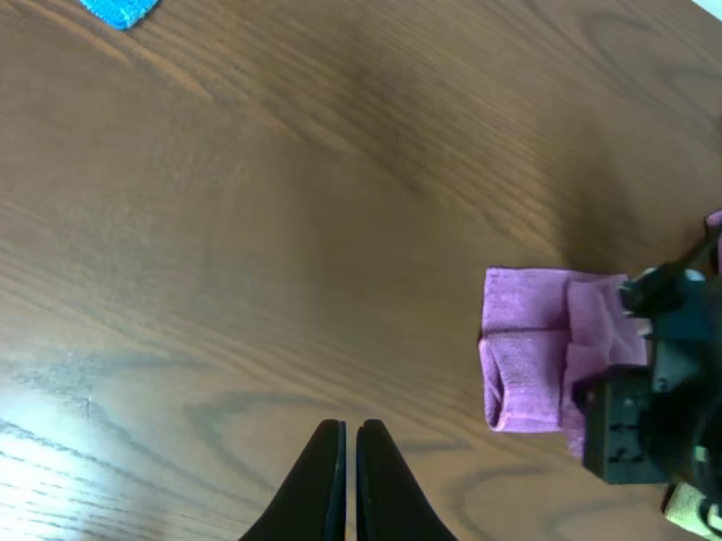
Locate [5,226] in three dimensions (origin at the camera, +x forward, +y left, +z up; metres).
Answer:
(0.307, 0.231, 0.029)

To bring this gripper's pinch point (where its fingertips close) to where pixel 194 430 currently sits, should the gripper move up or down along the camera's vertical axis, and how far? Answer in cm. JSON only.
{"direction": "down", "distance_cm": 7.7}

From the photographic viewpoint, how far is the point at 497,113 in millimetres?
445

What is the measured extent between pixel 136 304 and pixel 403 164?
0.233 metres

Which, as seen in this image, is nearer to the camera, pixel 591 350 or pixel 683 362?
pixel 683 362

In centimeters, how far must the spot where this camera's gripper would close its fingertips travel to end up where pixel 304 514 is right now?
3.7

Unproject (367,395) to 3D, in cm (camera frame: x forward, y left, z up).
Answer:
(37.8, -0.5, -9.7)

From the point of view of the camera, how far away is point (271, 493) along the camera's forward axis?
34.7cm

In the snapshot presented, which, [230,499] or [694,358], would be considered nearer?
[694,358]

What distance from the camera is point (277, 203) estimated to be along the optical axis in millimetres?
369

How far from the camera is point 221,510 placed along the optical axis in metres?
0.335

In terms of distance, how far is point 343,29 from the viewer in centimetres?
40.3

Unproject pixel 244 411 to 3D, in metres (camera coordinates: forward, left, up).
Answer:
(0.346, 0.084, -0.100)

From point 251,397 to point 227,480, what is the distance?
5.8cm

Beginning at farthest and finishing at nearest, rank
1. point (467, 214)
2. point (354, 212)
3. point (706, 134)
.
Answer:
point (706, 134) → point (467, 214) → point (354, 212)

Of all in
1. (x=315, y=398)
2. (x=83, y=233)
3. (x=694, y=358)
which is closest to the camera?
(x=694, y=358)

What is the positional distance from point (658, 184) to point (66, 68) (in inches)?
21.19

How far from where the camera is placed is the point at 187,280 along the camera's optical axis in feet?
1.122

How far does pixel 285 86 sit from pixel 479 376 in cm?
28.4

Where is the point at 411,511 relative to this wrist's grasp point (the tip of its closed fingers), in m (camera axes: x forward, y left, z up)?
(-0.035, -0.010, 0.004)

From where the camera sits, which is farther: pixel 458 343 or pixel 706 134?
pixel 706 134

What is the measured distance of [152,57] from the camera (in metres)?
0.349

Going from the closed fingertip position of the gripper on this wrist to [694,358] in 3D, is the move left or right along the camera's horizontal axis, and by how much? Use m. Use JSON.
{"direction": "right", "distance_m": 0.197}

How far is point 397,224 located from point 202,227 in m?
0.153

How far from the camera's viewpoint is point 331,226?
0.382m

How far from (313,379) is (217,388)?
7.0 cm

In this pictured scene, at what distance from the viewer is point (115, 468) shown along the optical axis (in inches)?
12.40
